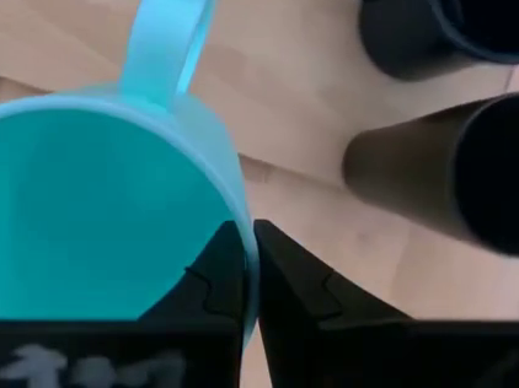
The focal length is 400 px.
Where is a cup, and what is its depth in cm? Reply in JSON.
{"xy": [480, 168], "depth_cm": 23.1}
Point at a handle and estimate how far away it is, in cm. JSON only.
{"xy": [174, 17], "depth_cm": 8.6}
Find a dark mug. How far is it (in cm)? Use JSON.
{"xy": [482, 5], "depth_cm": 28.6}
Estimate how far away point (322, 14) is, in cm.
29.9
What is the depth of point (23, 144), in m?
0.12
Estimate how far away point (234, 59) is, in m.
0.29
